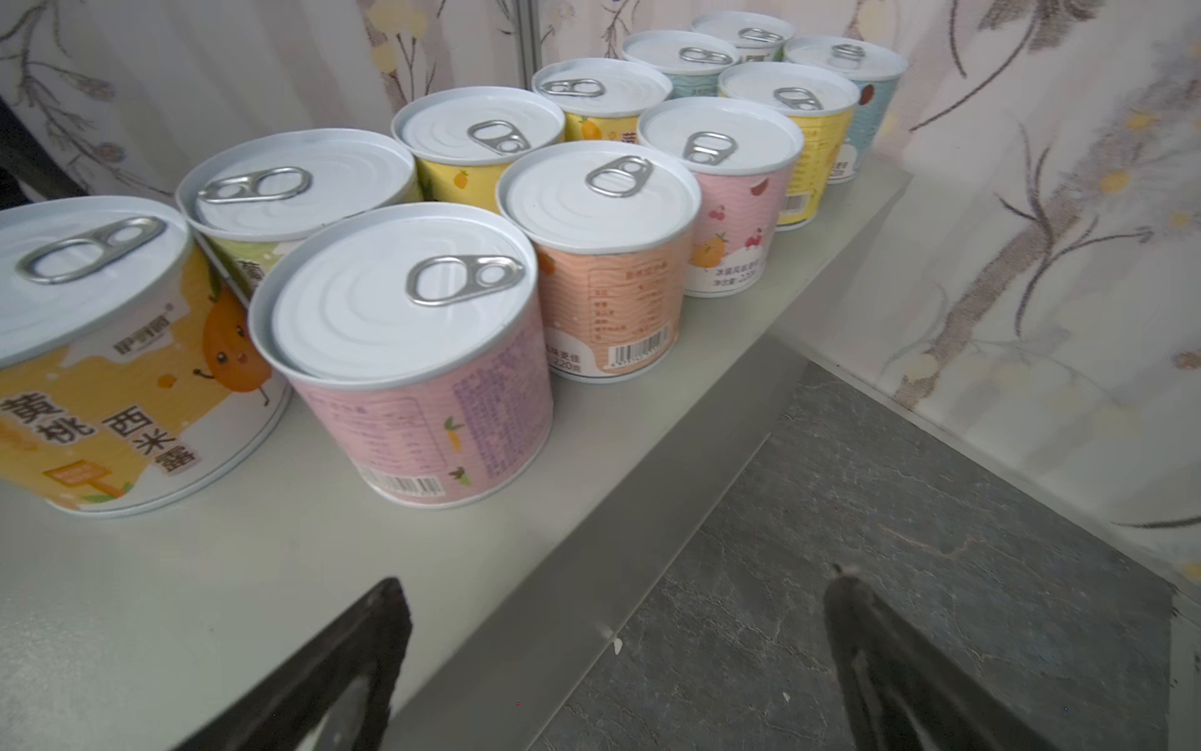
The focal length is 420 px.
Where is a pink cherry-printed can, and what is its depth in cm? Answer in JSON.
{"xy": [735, 142], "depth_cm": 19.0}
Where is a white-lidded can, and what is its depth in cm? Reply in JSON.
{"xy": [602, 201], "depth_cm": 15.6}
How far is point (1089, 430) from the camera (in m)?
0.51
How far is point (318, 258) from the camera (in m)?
0.13
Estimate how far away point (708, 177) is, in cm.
17.3
